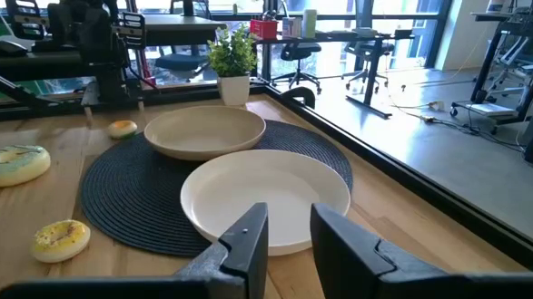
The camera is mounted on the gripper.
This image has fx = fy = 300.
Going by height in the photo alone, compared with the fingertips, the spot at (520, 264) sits lower.
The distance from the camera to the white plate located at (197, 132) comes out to 52.8cm.
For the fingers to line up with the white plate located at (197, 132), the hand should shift 13.5cm left.
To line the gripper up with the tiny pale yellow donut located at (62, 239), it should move 20.6cm left and 11.0cm down.
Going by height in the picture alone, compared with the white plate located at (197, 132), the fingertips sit lower.
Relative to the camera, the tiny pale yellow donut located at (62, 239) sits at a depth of 27.8cm.
